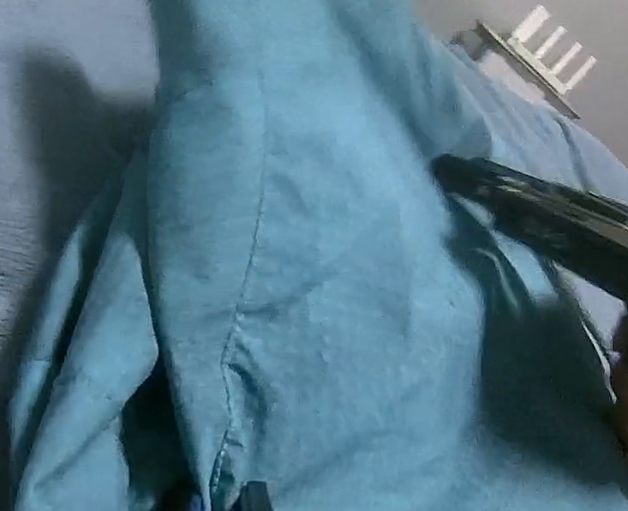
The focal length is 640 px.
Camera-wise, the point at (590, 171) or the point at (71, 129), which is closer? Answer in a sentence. When the point at (590, 171) and the point at (71, 129) are compared by distance to the camera, the closer is the point at (71, 129).
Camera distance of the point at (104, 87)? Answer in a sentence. The z-distance from the camera to the point at (104, 87) is 25.2 cm.
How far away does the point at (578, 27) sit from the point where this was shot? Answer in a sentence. The point at (578, 27) has a depth from the camera of 189.2 cm.
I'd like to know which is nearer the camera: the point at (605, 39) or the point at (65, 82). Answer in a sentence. Between the point at (65, 82) and the point at (605, 39), the nearer to the camera turns out to be the point at (65, 82).
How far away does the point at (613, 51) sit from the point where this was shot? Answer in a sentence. The z-distance from the camera to the point at (613, 51) is 193.6 cm.
